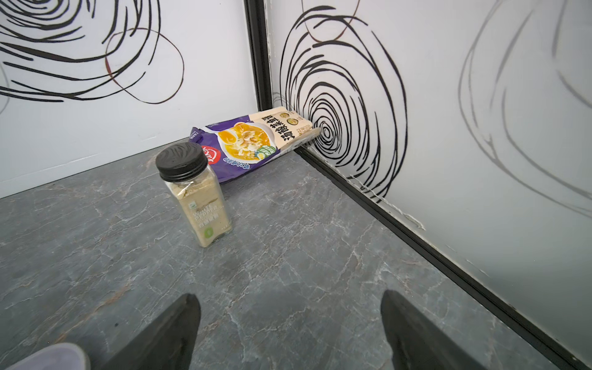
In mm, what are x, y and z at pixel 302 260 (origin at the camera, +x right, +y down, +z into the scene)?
(15, 78, 226)

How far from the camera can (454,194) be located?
23.3 centimetres

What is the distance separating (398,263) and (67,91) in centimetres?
54.2

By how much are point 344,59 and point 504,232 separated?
10.39 inches

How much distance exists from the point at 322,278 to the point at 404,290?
3.06 inches

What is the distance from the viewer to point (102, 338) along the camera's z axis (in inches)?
7.16

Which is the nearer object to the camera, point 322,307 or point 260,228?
point 322,307

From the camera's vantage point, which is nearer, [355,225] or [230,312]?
[230,312]

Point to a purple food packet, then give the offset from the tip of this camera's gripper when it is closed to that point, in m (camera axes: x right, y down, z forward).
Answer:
(253, 137), offset (-0.065, -0.129, 0.287)

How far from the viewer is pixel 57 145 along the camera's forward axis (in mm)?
364

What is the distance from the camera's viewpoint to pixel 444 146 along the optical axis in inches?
8.82

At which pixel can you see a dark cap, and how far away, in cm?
[182,162], 18.4 cm

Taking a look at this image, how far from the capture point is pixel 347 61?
0.949ft

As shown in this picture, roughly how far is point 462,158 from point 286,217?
7.92 inches

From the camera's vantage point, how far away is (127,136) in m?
0.41

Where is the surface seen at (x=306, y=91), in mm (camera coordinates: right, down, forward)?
(32, -163, 391)

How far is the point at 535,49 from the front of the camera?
0.489ft

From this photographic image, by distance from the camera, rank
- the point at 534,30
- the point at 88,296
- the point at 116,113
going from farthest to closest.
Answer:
1. the point at 116,113
2. the point at 88,296
3. the point at 534,30

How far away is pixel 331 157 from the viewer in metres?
0.40
